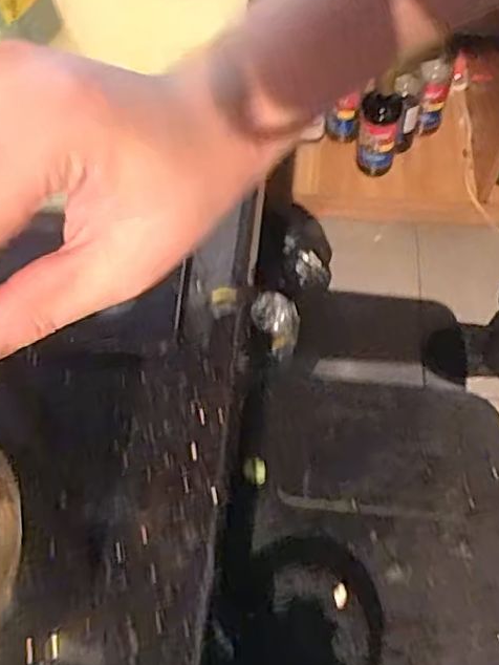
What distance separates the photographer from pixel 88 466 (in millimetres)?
379

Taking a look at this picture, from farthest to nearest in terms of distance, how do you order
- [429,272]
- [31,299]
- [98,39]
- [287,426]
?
[429,272], [287,426], [98,39], [31,299]

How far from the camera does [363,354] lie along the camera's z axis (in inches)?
47.98

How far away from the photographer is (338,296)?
50.26 inches

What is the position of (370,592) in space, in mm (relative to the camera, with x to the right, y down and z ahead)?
(125, 250, 688)

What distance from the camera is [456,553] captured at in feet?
2.293

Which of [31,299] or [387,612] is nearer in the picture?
[31,299]

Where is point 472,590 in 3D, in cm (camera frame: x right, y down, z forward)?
(22.8, 25.0, 68.4)

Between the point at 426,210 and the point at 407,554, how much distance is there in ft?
2.753

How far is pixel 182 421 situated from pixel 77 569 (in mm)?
88

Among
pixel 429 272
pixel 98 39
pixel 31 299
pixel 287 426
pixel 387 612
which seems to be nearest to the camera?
pixel 31 299

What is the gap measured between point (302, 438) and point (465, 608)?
0.229 m

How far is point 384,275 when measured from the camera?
1393mm

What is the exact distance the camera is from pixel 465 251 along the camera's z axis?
4.467 ft

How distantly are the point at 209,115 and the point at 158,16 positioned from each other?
0.474m

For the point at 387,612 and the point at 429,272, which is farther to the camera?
the point at 429,272

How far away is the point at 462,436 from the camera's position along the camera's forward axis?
2.407ft

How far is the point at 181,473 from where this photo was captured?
381mm

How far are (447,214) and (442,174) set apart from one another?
0.293ft

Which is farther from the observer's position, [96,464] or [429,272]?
[429,272]

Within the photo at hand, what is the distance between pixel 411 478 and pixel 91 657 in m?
0.457

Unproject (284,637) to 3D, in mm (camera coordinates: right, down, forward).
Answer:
(39, 283, 678)

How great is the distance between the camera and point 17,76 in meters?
0.167
